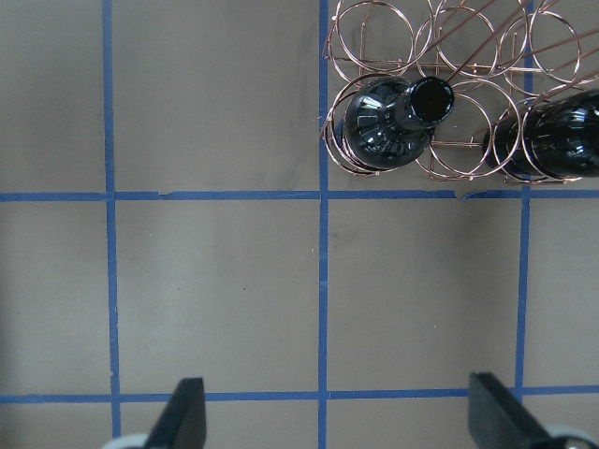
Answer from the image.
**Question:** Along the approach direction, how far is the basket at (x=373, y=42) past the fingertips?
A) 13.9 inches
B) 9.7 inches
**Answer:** A) 13.9 inches

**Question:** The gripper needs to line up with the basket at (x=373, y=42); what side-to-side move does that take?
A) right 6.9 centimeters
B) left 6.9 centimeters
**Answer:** A) right 6.9 centimeters

